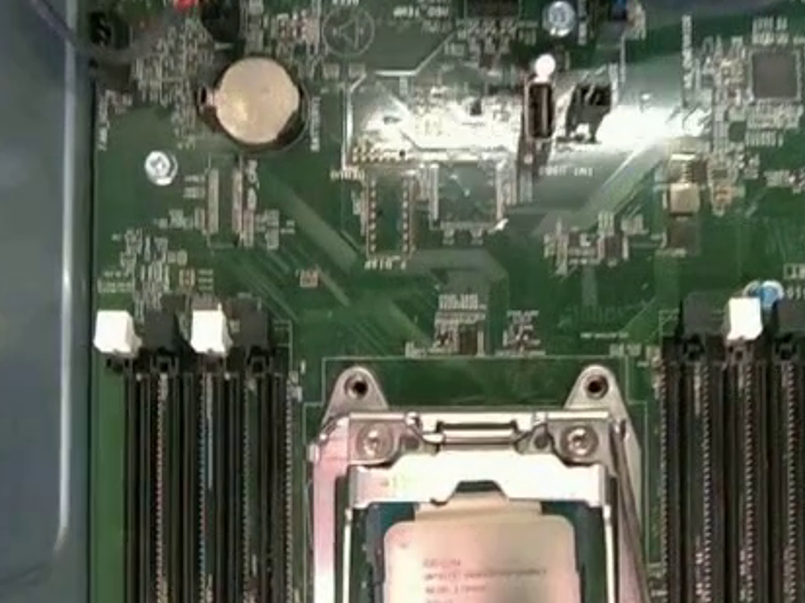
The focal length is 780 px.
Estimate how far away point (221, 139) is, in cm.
18.2
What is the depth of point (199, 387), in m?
0.176
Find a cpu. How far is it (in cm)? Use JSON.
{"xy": [478, 596], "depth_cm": 17.2}
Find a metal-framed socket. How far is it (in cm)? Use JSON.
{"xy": [365, 475], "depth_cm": 17.4}
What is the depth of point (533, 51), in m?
0.184
